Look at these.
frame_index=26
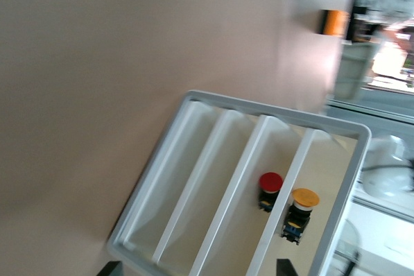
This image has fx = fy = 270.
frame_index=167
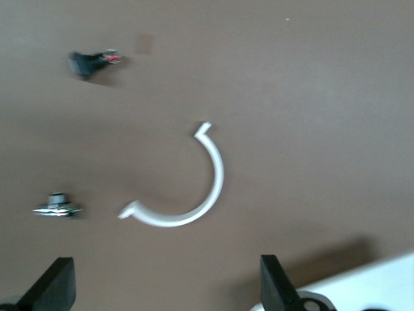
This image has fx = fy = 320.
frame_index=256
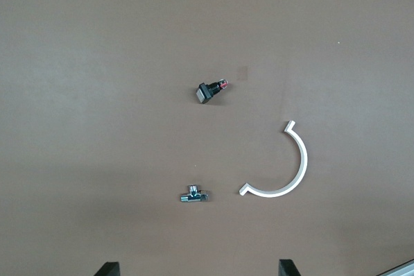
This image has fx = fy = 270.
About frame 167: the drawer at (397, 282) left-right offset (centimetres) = 29.9 to the right
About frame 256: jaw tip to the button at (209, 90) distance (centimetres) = 43.2
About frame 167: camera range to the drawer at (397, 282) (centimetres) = 43.1
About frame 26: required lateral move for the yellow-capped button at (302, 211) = right
